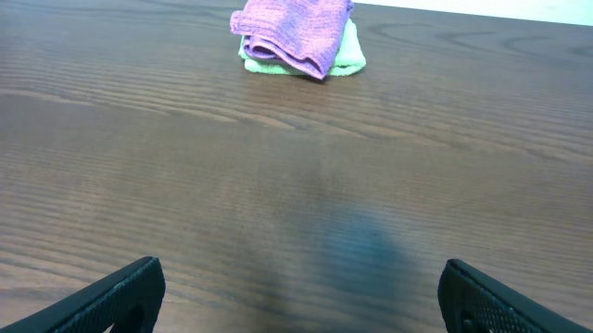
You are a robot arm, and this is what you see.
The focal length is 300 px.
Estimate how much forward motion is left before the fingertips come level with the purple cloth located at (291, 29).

It's 31.5cm.

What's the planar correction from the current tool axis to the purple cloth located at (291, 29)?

Go 0.9cm left and 6.3cm up.

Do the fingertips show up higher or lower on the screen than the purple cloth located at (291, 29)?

In the picture, the fingertips appear lower than the purple cloth located at (291, 29).

